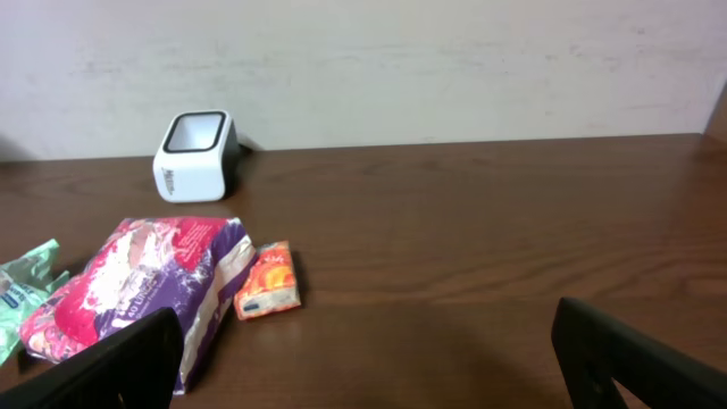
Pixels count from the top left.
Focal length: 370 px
Q1. Would moving the gripper 0.9 metres in its pointing direction leave it still before the scanner?
a: No b: Yes
A1. a

Q2. Which way is the scanner, left or right of the gripper jaws?
a: right b: left
A2. b

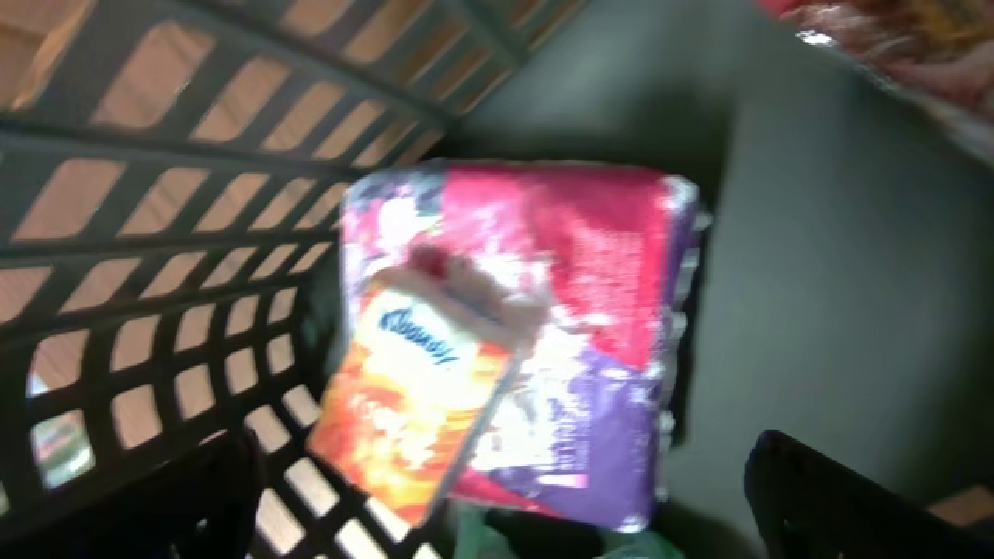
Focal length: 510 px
Q3. Would moving the gripper 0.11 metres in its pointing direction leave it still before the orange Kleenex packet?
a: Yes b: No
A3. b

Q4. Which way is the orange Kleenex packet, left or right of the gripper jaws?
a: right b: left
A4. b

